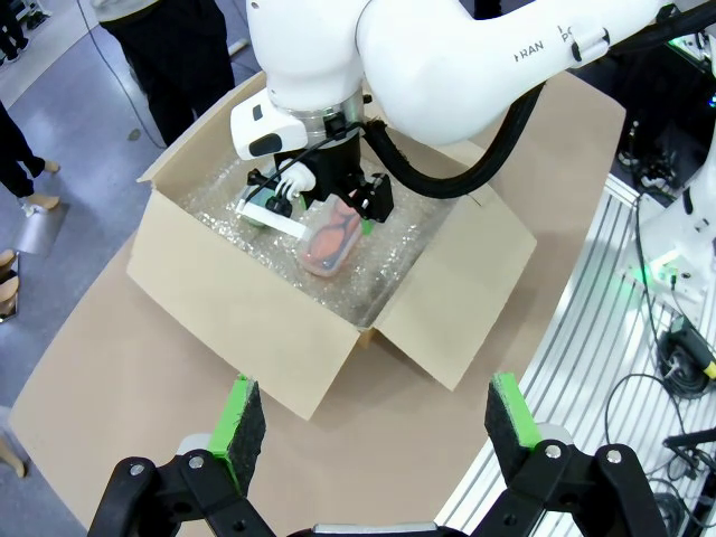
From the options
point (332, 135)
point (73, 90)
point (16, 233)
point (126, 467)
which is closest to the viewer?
point (126, 467)

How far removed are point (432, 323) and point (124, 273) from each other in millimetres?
455

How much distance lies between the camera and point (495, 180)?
2.002ft

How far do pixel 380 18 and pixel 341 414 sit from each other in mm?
427

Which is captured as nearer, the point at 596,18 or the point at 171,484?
the point at 171,484

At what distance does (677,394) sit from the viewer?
0.601 metres

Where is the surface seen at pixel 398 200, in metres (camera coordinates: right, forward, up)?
(0.059, 0.586, 0.109)

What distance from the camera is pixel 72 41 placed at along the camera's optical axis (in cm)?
229.2

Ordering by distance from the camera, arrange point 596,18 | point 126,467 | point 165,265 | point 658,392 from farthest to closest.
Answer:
point 658,392, point 165,265, point 596,18, point 126,467

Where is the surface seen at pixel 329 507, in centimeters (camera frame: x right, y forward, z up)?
(-3.5, 43.7, -28.2)

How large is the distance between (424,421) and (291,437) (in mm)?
166

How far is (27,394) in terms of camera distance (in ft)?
1.546

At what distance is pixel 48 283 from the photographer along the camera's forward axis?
1.543m

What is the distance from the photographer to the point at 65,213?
1689 millimetres

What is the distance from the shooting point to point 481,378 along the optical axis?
498mm

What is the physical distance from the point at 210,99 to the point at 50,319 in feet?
4.155

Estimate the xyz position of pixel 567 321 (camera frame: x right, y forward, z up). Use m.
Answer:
(0.387, 0.679, -0.086)

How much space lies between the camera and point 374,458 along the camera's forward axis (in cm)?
46.1

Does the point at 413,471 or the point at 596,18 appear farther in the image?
the point at 413,471

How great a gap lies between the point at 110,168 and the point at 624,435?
230.0cm

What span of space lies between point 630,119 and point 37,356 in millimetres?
2997

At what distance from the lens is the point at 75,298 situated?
1.515 meters

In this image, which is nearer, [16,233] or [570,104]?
[570,104]
